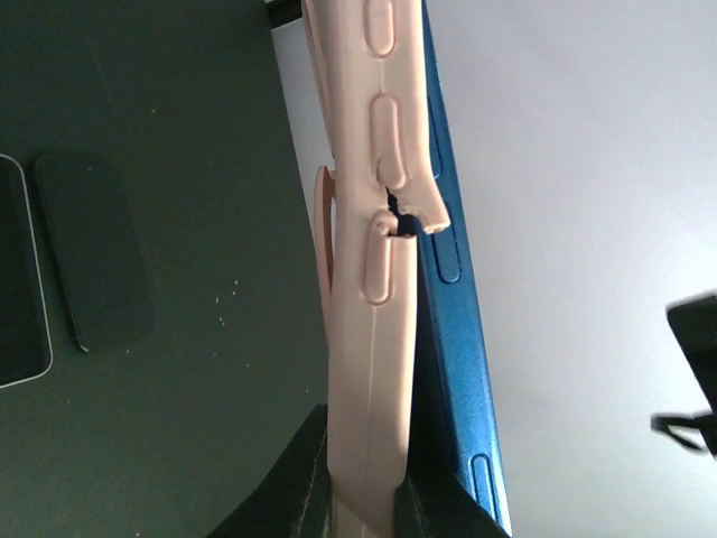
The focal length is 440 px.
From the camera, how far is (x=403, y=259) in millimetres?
58

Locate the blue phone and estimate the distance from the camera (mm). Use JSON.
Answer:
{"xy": [454, 337], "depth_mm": 65}

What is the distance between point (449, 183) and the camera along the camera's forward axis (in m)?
0.07

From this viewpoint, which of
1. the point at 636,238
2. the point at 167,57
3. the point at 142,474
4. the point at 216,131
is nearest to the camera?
the point at 142,474

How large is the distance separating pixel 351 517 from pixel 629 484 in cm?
77.6

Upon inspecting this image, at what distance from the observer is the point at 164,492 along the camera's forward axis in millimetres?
370

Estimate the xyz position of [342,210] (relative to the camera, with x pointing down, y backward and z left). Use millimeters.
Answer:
(-8, -58, 2)

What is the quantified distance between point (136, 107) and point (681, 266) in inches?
27.07

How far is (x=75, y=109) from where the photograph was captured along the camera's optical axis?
34.2 centimetres

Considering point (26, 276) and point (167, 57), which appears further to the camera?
point (167, 57)

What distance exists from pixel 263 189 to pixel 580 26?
0.48 m

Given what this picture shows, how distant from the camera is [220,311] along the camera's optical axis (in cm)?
47.1

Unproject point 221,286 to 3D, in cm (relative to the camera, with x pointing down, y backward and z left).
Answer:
(1.6, -47.8, 15.1)

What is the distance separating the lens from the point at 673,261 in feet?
1.96

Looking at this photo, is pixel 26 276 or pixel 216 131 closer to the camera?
pixel 26 276

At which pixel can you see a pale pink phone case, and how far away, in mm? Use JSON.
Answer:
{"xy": [374, 337], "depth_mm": 58}

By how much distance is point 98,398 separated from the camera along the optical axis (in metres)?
0.33

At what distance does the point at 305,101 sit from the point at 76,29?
1.387ft

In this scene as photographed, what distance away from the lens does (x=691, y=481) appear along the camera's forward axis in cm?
62.7
